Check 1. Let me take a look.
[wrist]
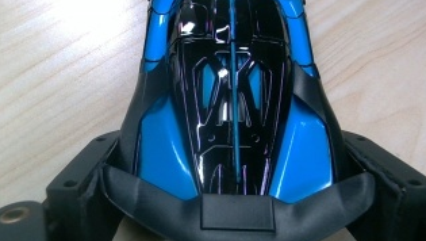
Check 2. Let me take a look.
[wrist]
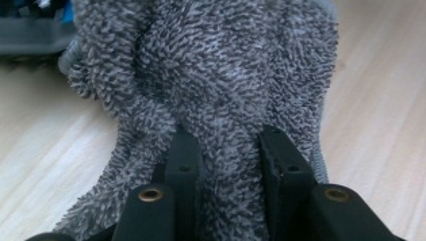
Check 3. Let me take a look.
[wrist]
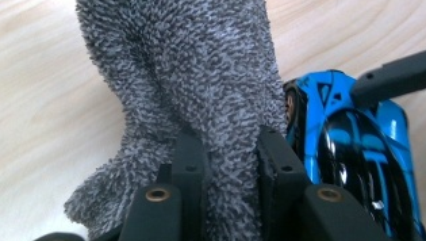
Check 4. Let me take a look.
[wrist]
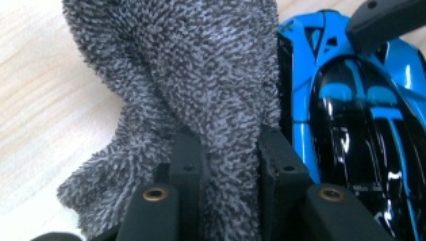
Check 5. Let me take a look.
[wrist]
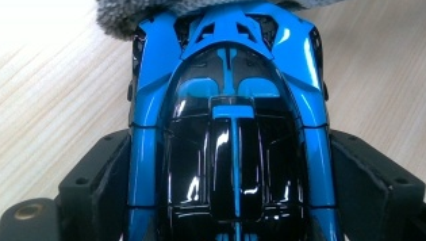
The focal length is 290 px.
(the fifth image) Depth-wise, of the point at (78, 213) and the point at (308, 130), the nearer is the point at (78, 213).
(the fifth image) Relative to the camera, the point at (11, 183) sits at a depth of 15.3 cm.
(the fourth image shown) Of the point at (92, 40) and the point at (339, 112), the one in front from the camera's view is the point at (92, 40).
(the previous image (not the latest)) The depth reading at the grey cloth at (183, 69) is 7.6 cm.
